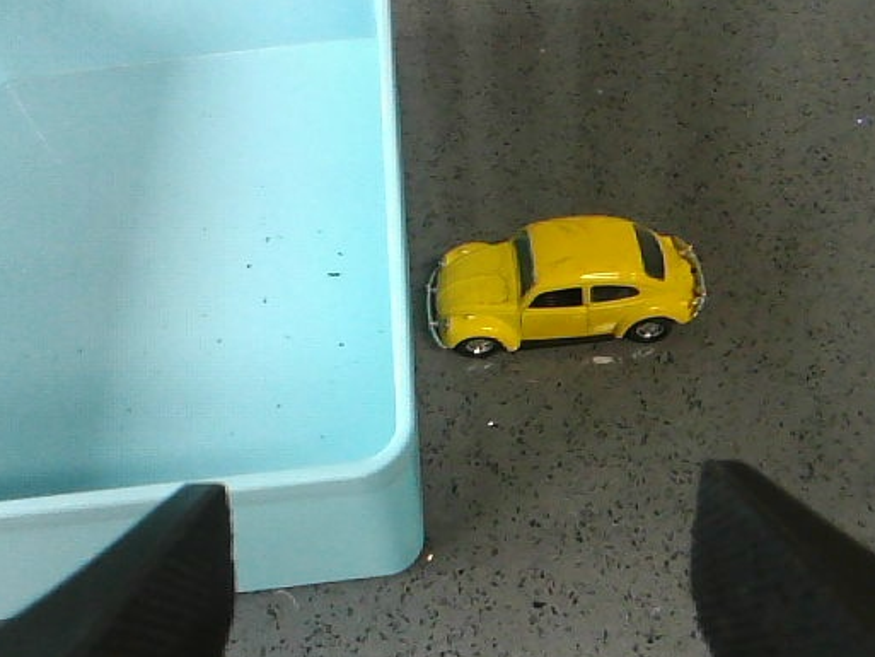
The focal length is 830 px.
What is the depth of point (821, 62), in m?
0.426
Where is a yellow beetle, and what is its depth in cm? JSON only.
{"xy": [573, 277], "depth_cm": 31.5}
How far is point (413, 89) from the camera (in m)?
0.436
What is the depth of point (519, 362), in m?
0.339
